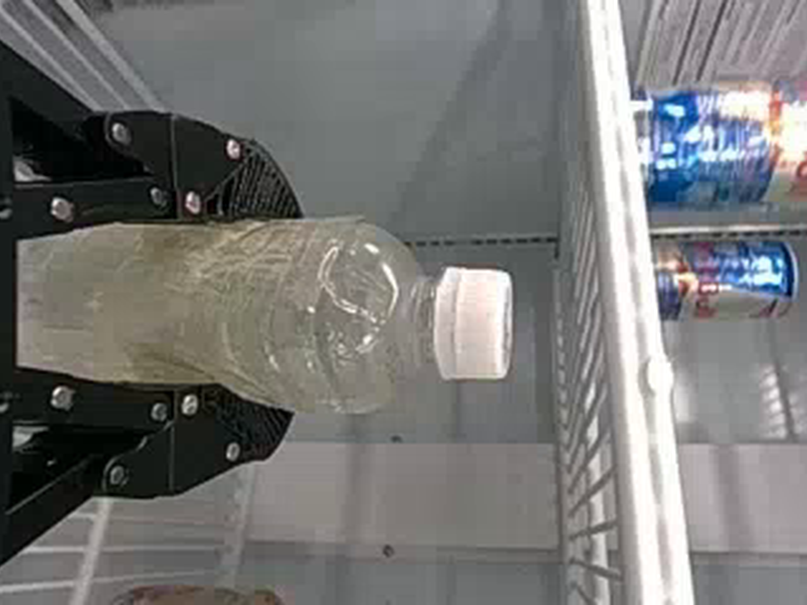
Operator: Would it be false to say the cap located at (x=472, y=306) is to the right of the bottle located at (x=293, y=311) from the camera's view?
Robot: no
Operator: Making a two-panel strip of the bottle located at (x=293, y=311) and the cap located at (x=472, y=306) arranged as they are in the photo, which panel goes on the left, the bottle located at (x=293, y=311) or the cap located at (x=472, y=306)?
Robot: the bottle
